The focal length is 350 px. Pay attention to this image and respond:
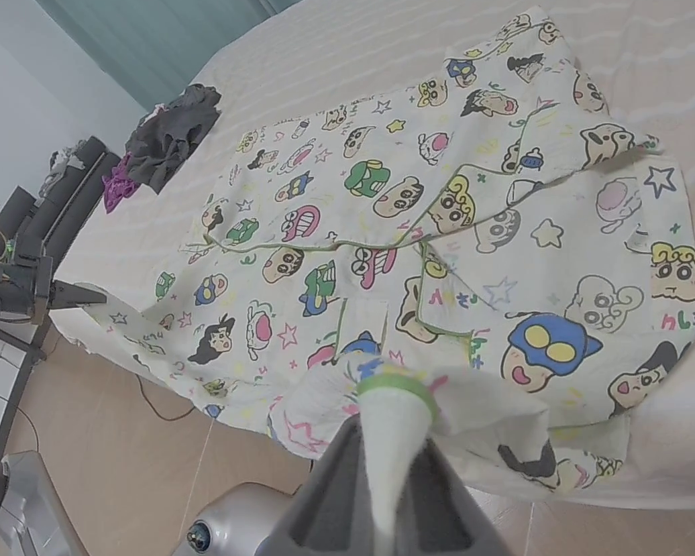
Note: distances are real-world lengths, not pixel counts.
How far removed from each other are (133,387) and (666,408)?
1.50 meters

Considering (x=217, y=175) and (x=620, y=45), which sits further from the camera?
(x=217, y=175)

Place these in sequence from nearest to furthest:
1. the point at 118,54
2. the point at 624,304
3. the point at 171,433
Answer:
1. the point at 624,304
2. the point at 171,433
3. the point at 118,54

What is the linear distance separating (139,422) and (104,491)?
32.2cm

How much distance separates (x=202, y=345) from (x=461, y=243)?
29.4 centimetres

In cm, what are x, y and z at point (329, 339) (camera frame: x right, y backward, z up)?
(-1.5, -27.5, -4.9)

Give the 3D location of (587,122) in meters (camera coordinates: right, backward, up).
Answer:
(0.182, -0.210, 0.114)

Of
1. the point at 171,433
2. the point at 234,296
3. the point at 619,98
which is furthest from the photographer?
the point at 171,433

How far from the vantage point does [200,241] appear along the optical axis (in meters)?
0.48

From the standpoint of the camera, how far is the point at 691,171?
6.80 inches

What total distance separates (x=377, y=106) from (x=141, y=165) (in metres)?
0.63

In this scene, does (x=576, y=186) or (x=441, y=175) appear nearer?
(x=576, y=186)

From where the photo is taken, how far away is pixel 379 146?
1.208ft

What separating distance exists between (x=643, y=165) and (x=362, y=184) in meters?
0.26

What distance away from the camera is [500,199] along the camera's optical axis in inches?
9.93

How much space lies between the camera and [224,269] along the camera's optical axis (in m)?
0.41

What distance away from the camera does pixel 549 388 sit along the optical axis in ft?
0.53

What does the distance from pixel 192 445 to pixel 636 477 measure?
3.415 feet

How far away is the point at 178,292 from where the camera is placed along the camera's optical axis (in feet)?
1.46

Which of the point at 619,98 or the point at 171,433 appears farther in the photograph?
the point at 171,433

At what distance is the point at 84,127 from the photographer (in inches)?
85.04

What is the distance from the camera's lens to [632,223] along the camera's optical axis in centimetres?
18.8

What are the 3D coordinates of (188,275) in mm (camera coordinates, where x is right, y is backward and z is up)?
(-212, -444, 0)
